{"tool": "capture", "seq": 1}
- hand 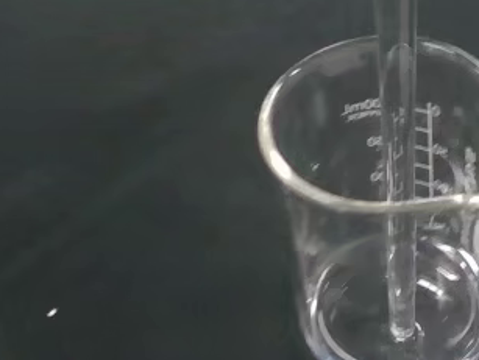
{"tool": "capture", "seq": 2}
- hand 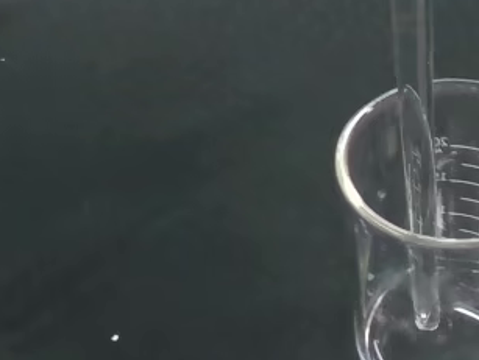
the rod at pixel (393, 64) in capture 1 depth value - 10.9 inches
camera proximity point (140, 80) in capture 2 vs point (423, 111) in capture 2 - Point (423, 111) in capture 2
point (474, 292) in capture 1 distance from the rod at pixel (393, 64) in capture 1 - 3.3 inches
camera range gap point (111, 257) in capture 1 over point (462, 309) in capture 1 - 1.9 inches
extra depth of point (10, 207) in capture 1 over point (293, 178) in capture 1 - 5.5 inches
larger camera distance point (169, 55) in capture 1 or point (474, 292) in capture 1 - Point (169, 55) in capture 1
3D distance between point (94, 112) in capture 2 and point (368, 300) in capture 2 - 7.3 inches
